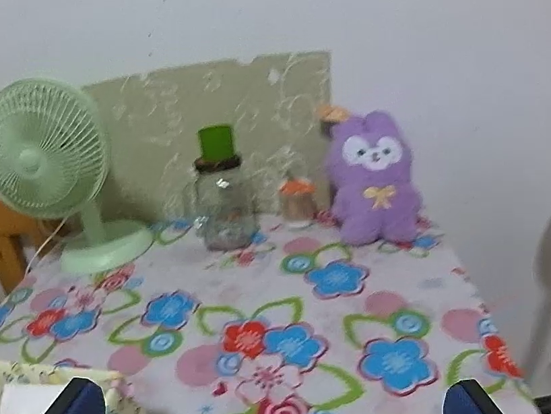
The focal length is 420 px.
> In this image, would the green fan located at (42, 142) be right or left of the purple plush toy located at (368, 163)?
left
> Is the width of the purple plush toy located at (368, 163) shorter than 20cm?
yes
